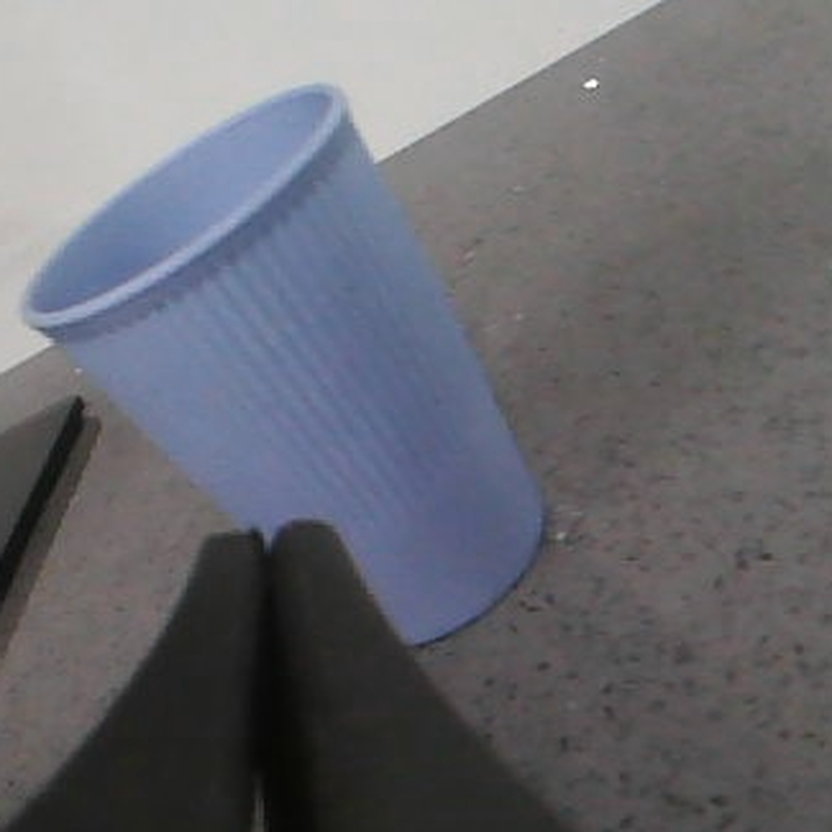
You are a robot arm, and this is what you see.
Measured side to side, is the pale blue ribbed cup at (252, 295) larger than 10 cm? Nope.
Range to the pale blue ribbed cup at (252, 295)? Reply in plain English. From where the picture was taken, the pale blue ribbed cup at (252, 295) is about 22.9 cm away.
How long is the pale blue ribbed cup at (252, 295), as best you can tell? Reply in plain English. The span of the pale blue ribbed cup at (252, 295) along its longest direction is 12.4 cm.
